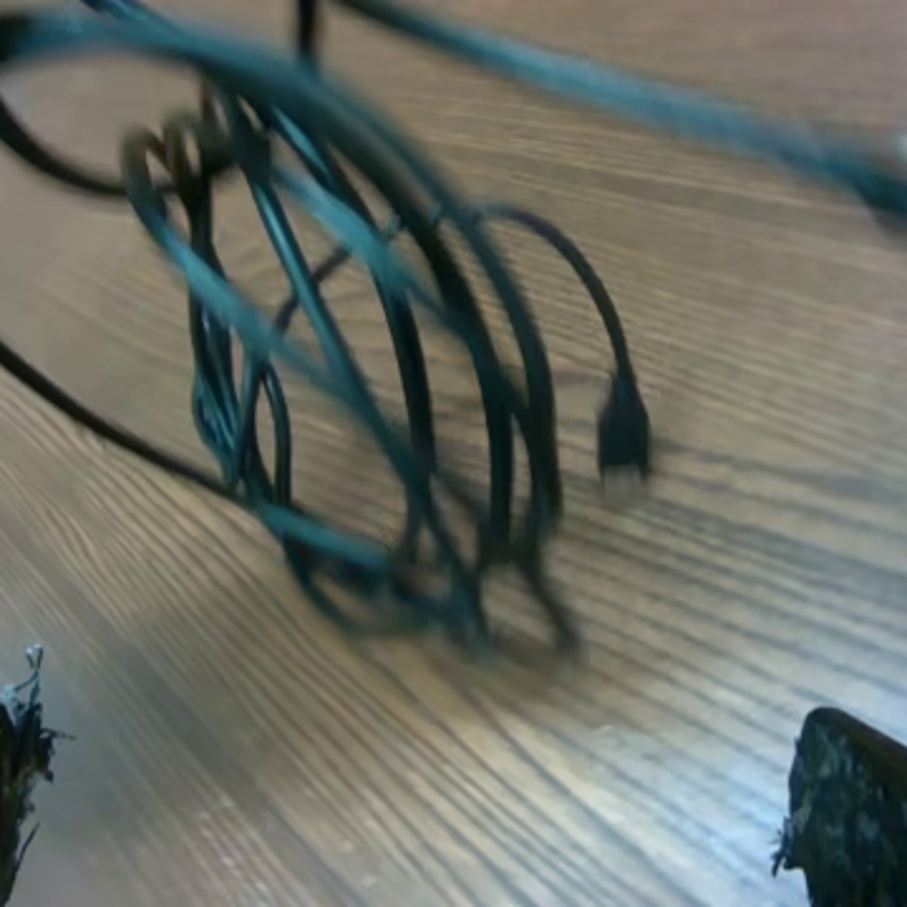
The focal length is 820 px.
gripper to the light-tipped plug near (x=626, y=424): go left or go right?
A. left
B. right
B.
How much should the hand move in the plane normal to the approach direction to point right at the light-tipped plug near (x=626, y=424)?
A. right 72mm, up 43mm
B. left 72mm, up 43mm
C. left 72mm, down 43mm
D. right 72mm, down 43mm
D.
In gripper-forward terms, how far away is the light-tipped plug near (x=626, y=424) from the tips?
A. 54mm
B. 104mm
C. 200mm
C.
